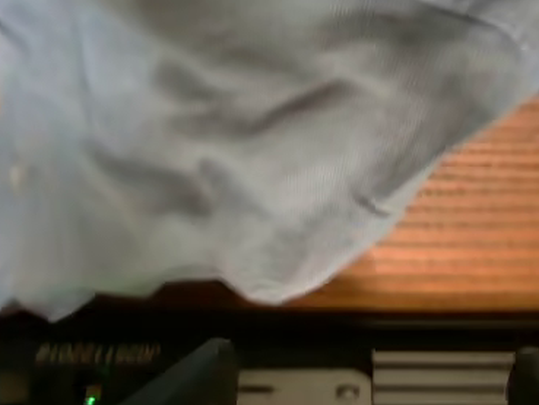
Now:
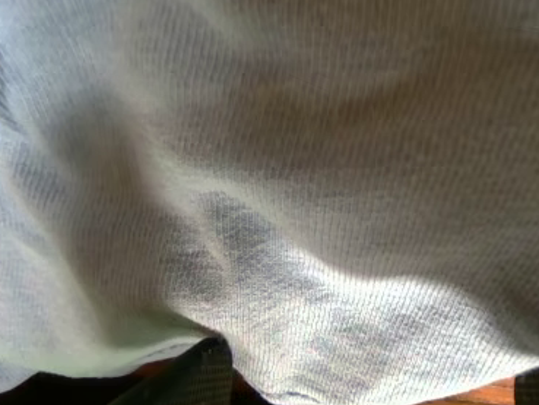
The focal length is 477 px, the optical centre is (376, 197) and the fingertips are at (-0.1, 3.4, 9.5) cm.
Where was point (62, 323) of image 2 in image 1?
[114, 256]
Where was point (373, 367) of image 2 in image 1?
[299, 254]
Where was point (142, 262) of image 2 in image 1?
[163, 204]
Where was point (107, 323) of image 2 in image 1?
[142, 253]
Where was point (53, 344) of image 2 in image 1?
[107, 272]
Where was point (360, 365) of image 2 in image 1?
[292, 255]
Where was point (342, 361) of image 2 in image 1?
[283, 256]
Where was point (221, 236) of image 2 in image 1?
[209, 182]
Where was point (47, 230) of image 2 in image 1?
[111, 194]
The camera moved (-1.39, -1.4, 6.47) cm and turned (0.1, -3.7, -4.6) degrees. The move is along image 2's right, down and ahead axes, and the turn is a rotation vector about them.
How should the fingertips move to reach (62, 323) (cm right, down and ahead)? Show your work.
Match in image 1: (114, 256)
Lens distortion: small
Corrected for the turn = (114, 256) rotated by (-0.1, 3.7, 4.6) degrees = (149, 236)
Disparity in x = 149 - 62 = 87 px
Pixels from centre = 149 - 376 = -227 px
Depth = (focal length · move right - pixels from centre · move ahead) / disparity = (477 · (-1.39) - (-227) · 6.47) / 87 = (-663.03 - (-1468.69)) / 87 = 805.66 / 87 = 9.3 cm
Right of the camera = (x - centre x) · depth / focal length = (62 - 376) · 9.3 / 477 = -6.1 cm
Down from the camera = (y - centre y) · depth / focal length = (323 - 197) · 9.3 / 477 = 2.5 cm
From the fingertips = (right, down, depth) - fingertips = (-6.1, 2.5, 9.3) - (-0.1, 3.4, 9.5) = (-6.0, -0.9, -0.2) cm
Between the fingers? no
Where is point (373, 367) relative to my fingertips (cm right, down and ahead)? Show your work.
Match in image 1: (299, 254)
Lens distortion: small
Corrected for the turn = (299, 254) rotated by (-0.1, 3.7, 4.6) degrees = (326, 249)
Disparity in y = 249 - 367 = -118 px
Pixels from centre = 249 - 197 = 52 px
Depth = (focal length · move down - pixels from centre · move ahead) / disparity = (477 · (-1.4) - 52 · 6.47) / (-118) = (-667.8 - 336.44) / (-118) = -1004.24 / (-118) = 8.5 cm
Right of the camera = (x - centre x) · depth / focal length = (373 - 376) · 8.5 / 477 = -0.1 cm
Down from the camera = (y - centre y) · depth / focal length = (367 - 197) · 8.5 / 477 = 3.0 cm
From the fingertips = (right, down, depth) - fingertips = (-0.1, 3.0, 8.5) - (-0.1, 3.4, 9.5) = (0.0, -0.4, -1.0) cm
Between the fingers? yes
